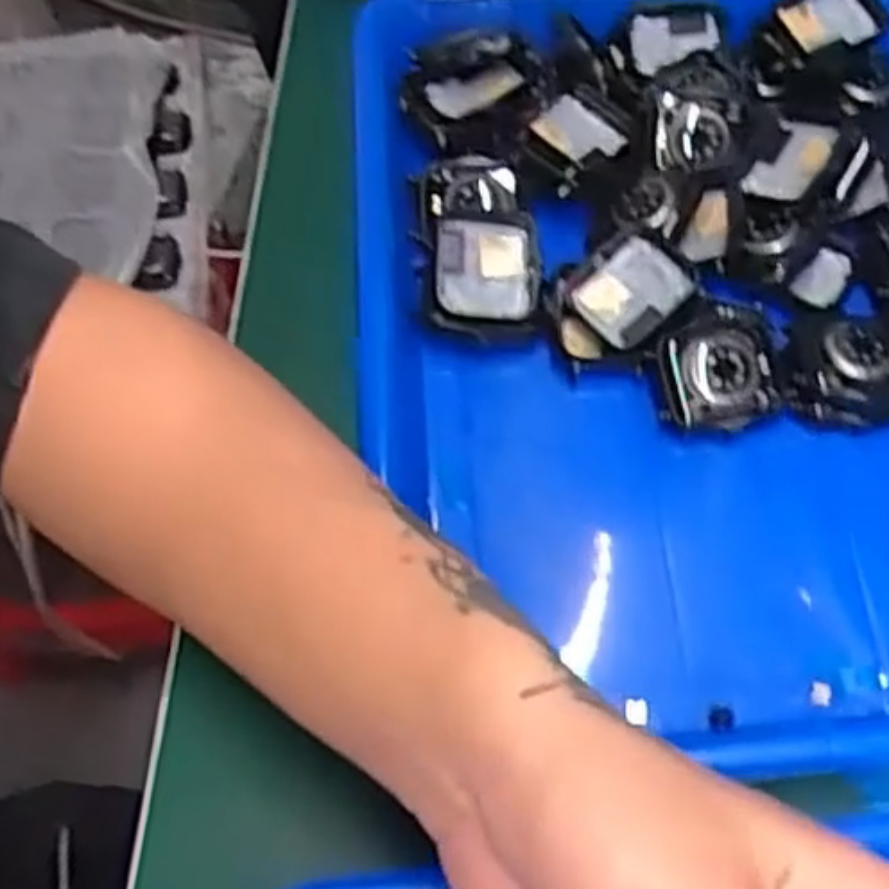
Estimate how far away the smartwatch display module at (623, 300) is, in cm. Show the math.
Edges: (667, 252), (590, 329)
Actual span ≈ 3.9 cm
Span in the image = sqrt((667 - 590)^2 + (329 - 252)^2) = 109 px
Focal length ≈ 1120 px
Distance from the camera = focal length * actual span / span in the image = 1120 * 3.9 / 109 = 40.1 cm
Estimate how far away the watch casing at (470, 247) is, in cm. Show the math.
Edges: (472, 155), (486, 340)
Actual span ≈ 6.8 cm
Span in the image = sqrt((486 - 472)^2 + (340 - 155)^2) = 186 px
Distance from the camera = focal length * actual span / span in the image = 1120 * 6.8 / 186 = 40.9 cm
